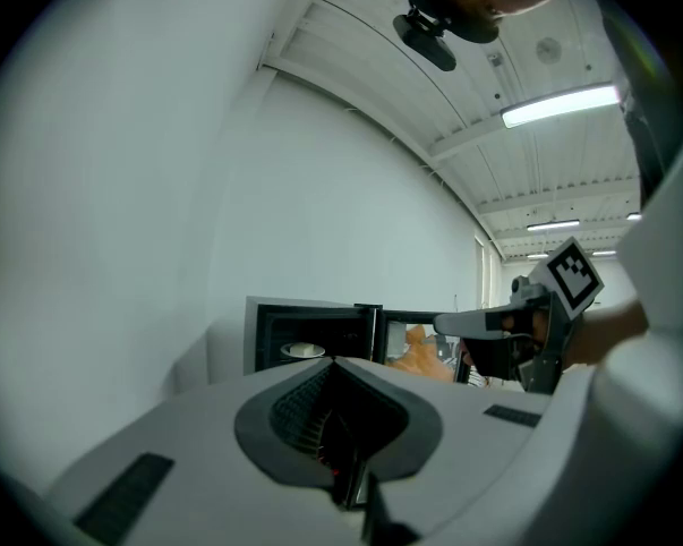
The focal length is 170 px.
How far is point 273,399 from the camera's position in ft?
0.175

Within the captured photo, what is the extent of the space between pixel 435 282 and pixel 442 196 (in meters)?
1.409

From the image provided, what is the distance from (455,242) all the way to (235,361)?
3.054m

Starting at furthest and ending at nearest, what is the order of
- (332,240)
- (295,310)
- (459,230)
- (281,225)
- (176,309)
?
(459,230), (332,240), (281,225), (176,309), (295,310)

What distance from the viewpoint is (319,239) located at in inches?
41.31

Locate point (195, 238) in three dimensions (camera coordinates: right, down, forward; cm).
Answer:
(-67.0, -16.3, 63.1)

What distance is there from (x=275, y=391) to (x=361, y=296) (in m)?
1.183

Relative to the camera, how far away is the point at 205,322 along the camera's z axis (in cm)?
64.3

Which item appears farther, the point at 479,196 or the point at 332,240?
the point at 479,196

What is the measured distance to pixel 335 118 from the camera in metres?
1.218

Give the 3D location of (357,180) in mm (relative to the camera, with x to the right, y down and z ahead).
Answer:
(132, -748, 1287)

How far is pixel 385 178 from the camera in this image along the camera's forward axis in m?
1.513

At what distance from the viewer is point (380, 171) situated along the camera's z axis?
4.838 feet

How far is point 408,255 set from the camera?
5.261 feet

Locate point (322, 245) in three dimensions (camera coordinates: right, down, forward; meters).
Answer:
(-0.120, -0.174, 1.056)

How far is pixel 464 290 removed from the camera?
8.412ft

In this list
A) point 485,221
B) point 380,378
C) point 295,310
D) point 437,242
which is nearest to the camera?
point 380,378

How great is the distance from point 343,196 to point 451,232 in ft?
6.699

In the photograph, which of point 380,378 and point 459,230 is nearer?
point 380,378

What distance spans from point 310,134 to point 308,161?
0.272 metres

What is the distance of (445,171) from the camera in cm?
216.2

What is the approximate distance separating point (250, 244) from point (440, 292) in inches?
83.04

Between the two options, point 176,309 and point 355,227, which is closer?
point 176,309
